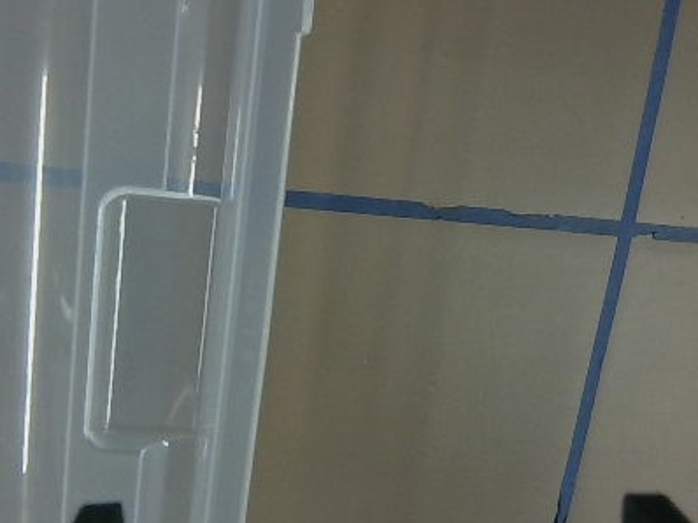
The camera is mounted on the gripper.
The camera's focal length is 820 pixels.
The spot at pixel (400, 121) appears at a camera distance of 45.7 centimetres.
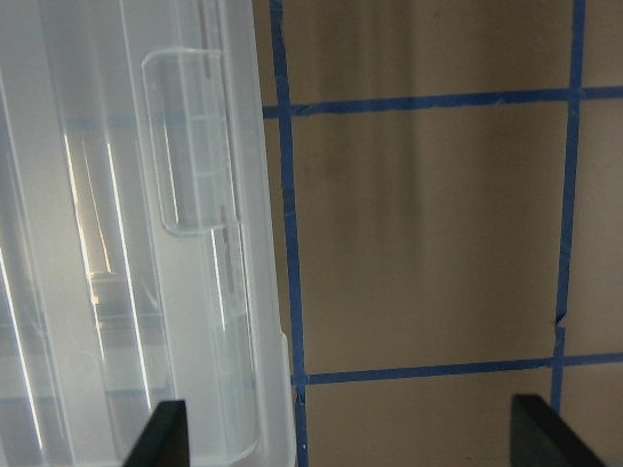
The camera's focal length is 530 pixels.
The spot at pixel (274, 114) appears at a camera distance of 42.6 centimetres.
